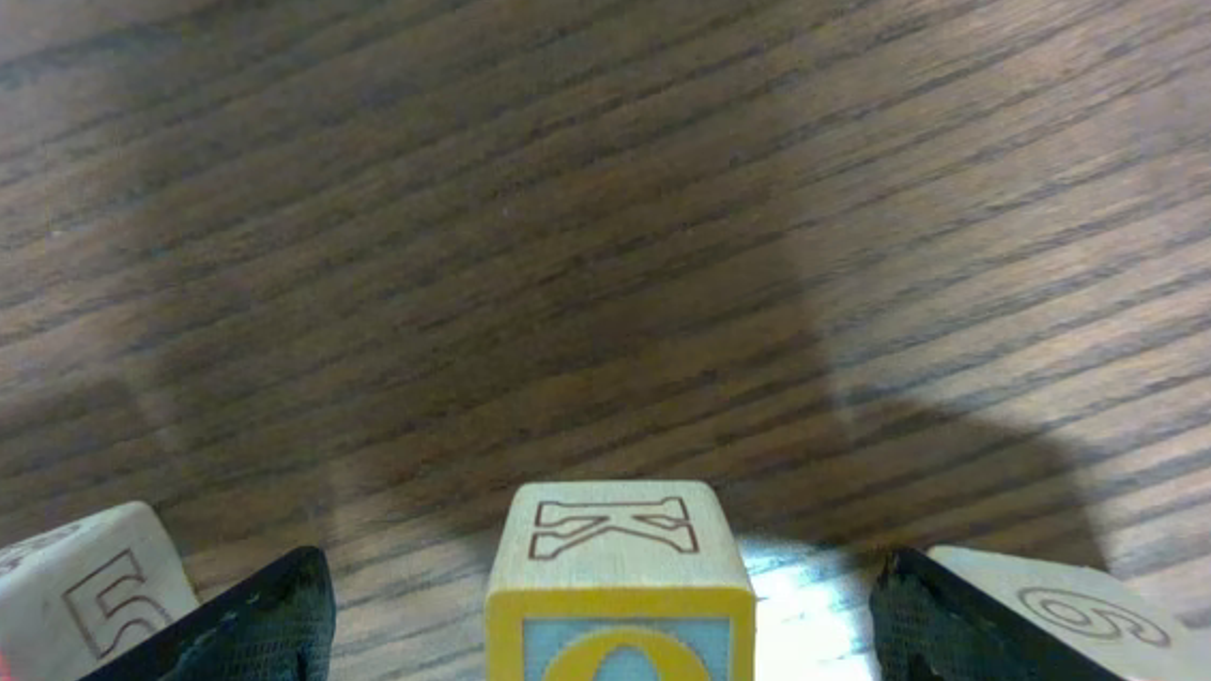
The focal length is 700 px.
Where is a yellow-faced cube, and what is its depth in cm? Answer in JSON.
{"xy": [619, 613], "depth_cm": 7.2}
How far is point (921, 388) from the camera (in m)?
0.10
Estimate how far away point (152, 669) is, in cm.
6.4
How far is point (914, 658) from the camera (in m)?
0.08
